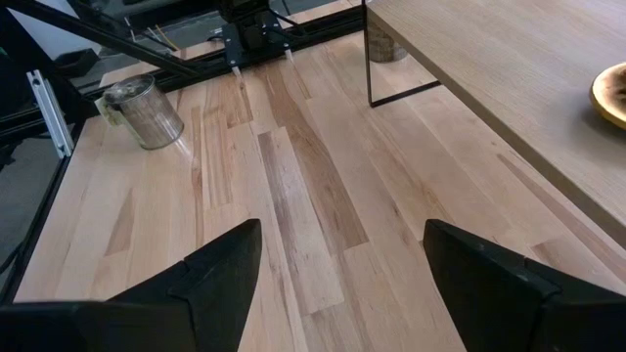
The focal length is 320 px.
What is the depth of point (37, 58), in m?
0.533
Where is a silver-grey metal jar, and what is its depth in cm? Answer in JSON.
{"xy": [133, 97], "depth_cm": 46.5}
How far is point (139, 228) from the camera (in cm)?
40.7
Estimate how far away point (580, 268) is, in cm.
27.9
